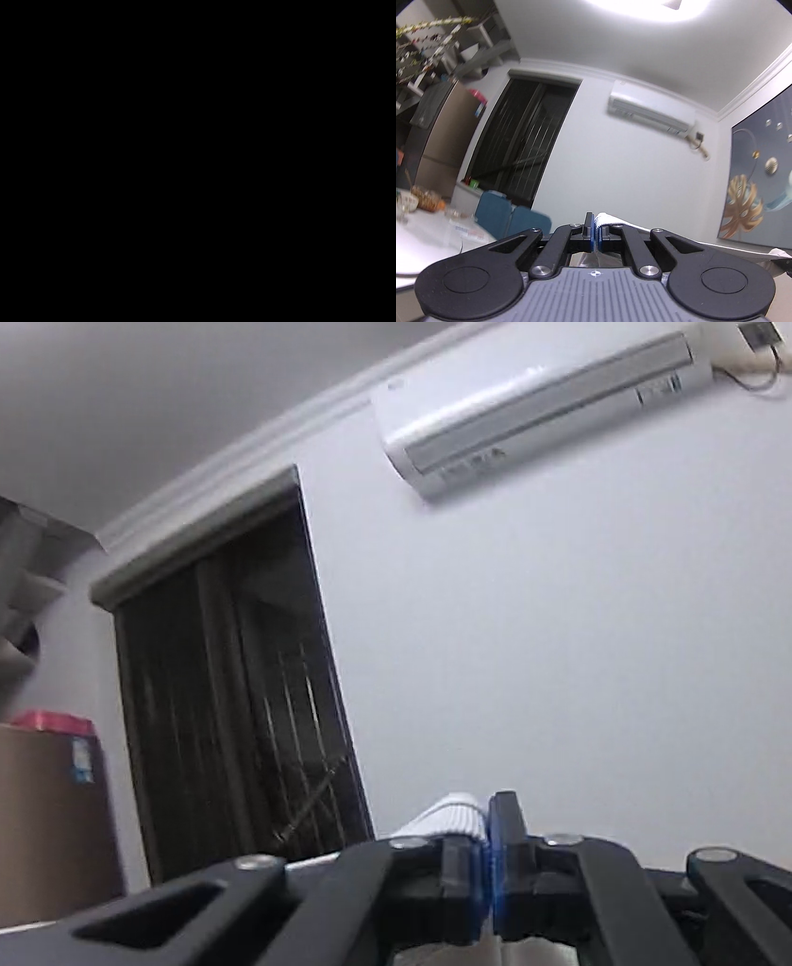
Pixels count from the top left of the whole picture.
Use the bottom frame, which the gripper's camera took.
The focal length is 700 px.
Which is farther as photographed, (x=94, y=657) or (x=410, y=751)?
(x=94, y=657)

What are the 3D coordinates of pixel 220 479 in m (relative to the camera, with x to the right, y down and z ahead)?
(-0.571, -0.524, 2.187)

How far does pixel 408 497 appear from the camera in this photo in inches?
71.45

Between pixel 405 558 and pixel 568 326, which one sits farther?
pixel 405 558

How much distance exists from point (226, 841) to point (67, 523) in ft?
4.080

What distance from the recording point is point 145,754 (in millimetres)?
2281

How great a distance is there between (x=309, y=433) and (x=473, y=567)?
0.716 meters

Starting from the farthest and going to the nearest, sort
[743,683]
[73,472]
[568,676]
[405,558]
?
1. [73,472]
2. [405,558]
3. [568,676]
4. [743,683]

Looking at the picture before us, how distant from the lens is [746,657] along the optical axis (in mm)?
1357

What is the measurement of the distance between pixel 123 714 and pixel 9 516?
2.665ft

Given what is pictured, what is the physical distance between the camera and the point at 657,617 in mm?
1466

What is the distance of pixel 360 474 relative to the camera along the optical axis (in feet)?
6.290

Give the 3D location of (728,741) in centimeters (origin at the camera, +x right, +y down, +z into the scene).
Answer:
(68.9, 20.7, 134.4)

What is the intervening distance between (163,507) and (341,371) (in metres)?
0.816

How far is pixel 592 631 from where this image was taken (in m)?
1.532

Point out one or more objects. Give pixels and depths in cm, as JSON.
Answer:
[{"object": "dark doorway", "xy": [238, 707], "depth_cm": 211.5}]

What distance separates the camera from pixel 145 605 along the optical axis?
2396 millimetres

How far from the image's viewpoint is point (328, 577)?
1.896m
